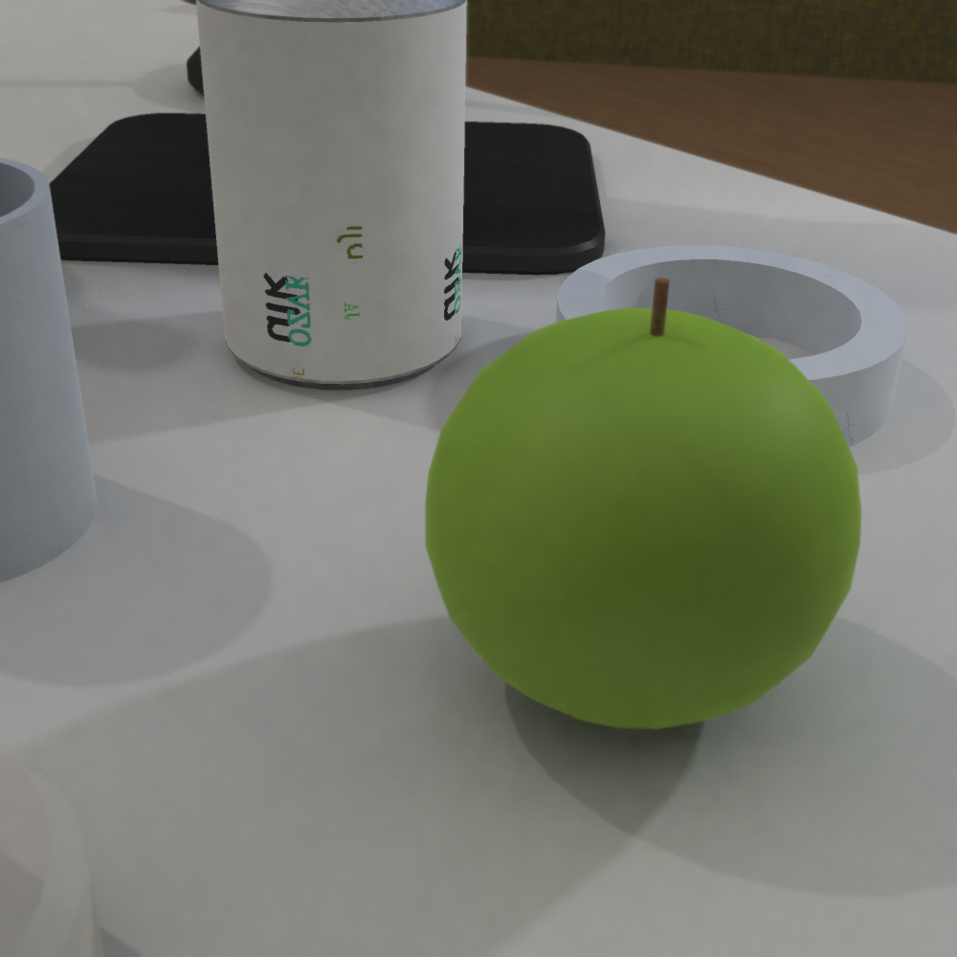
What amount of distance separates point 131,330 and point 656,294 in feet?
0.772

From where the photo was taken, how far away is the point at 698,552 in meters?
0.208

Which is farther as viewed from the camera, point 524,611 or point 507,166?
point 507,166

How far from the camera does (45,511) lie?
0.293m

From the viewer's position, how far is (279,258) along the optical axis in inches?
14.01

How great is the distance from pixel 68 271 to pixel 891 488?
29.0cm

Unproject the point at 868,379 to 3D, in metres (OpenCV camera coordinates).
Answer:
(0.105, -0.027, 0.346)

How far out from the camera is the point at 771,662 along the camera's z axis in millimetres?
224

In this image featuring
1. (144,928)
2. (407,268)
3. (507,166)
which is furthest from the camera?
(507,166)

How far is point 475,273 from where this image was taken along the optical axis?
18.15 inches

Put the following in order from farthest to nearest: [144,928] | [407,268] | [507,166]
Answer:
1. [507,166]
2. [407,268]
3. [144,928]

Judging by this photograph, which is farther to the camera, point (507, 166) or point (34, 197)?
point (507, 166)

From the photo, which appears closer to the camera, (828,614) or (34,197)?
(828,614)

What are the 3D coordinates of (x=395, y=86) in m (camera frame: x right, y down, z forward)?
(-0.022, -0.102, 0.335)

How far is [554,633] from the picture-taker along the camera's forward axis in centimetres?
21.8

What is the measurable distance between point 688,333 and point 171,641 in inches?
5.02

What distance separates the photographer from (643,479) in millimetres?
209

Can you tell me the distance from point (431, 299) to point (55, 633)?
151 millimetres

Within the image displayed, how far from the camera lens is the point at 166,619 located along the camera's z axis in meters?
0.280

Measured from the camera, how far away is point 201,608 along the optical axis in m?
0.284

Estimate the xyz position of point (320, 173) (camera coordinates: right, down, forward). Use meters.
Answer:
(-0.042, -0.081, 0.341)

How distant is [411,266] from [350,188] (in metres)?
0.030

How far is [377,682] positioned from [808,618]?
0.295 ft
